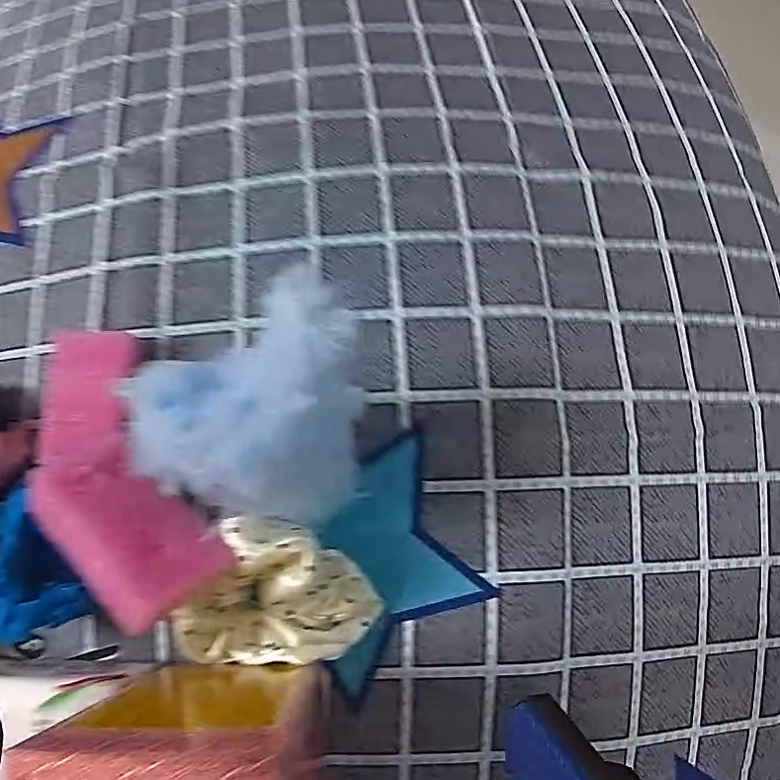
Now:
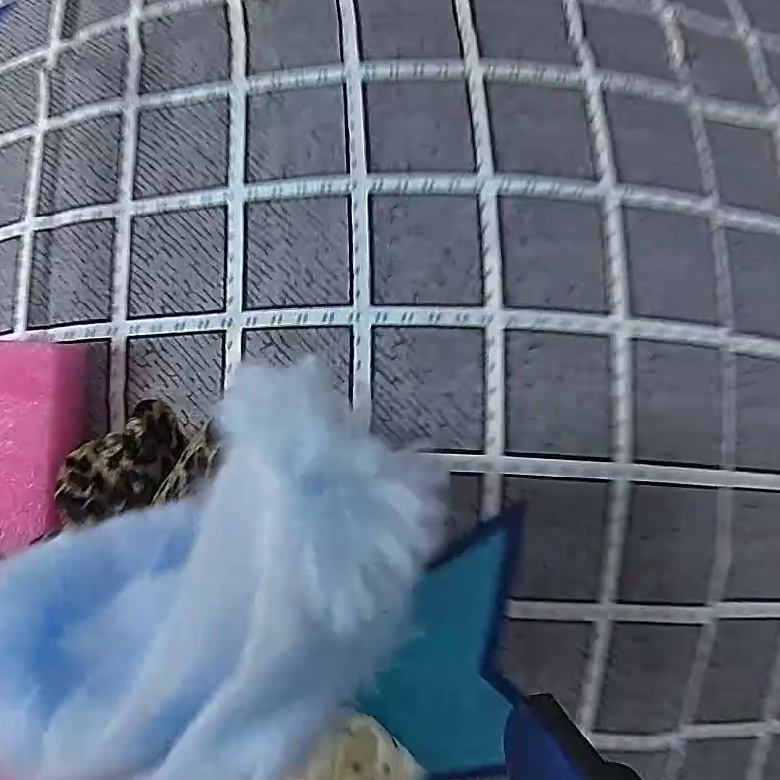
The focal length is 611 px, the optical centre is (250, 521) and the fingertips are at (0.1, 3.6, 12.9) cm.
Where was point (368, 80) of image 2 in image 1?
[320, 181]
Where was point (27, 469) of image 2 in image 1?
[104, 411]
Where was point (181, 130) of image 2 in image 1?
[203, 210]
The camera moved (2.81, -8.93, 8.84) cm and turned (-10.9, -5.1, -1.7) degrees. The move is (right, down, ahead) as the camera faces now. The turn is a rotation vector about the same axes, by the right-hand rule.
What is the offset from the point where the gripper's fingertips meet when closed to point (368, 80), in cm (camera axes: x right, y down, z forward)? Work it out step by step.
Match in image 1: (320, 181)
Lens distortion: too large to triangulate
Depth ≈ 15.4 cm
Right of the camera ≈ 3.7 cm
Down from the camera ≈ -14.0 cm
From the fingertips = (right, down, depth) - fingertips = (3.7, -14.0, 15.4) - (0.1, 3.6, 12.9) = (3.6, -17.6, 2.5) cm
Between the fingers? no
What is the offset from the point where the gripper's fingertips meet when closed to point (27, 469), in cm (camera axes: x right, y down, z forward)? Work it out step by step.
Match in image 1: (104, 411)
Lens distortion: small
With the camera's turn undone = (104, 411) rotated by (10.9, 5.1, 1.7) degrees = (159, 284)
Parallax in y = 284 - 469 = -185 px
Pixels from centre = 284 - 521 = -237 px
Depth = (focal length × move down - pixels from centre × move ahead) / parallax = (611 × (-8.93) - (-237) × 8.84) / (-185) = (-5456.23 - (-2095.08)) / (-185) = -3361.15 / (-185) = 18.2 cm
Right of the camera ≈ -7.0 cm
Down from the camera ≈ -1.6 cm
From the fingertips = (right, down, depth) - fingertips = (-7.0, -1.6, 18.2) - (0.1, 3.6, 12.9) = (-7.1, -5.2, 5.3) cm
Between the fingers? no
